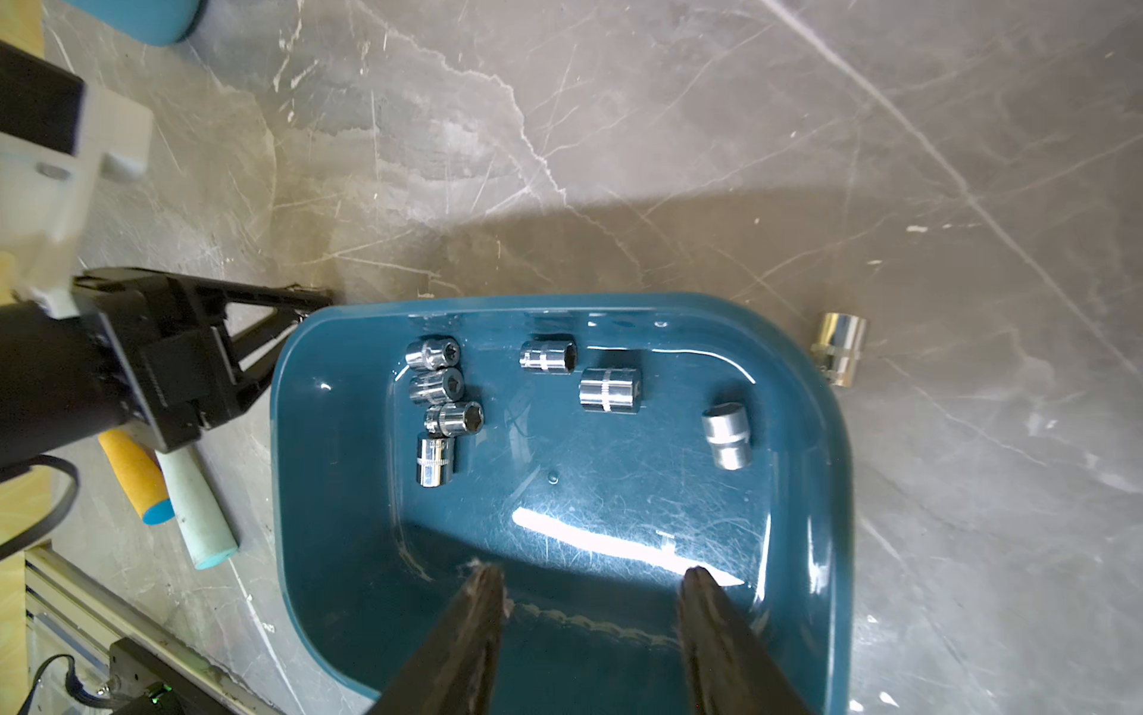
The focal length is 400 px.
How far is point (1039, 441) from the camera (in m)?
0.15
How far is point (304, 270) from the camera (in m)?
0.28
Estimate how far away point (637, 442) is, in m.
0.20
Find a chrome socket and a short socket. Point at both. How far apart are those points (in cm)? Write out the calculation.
Chrome socket: at (609, 388), depth ≈ 18.2 cm
Short socket: at (724, 420), depth ≈ 16.7 cm
Difference in the image plane ≈ 4.8 cm
Depth difference = 18.2 - 16.7 = 1.5 cm
Straight-line distance = √(difference in the image plane² + depth difference²) = √(4.8² + 1.5²) = 5.0 cm
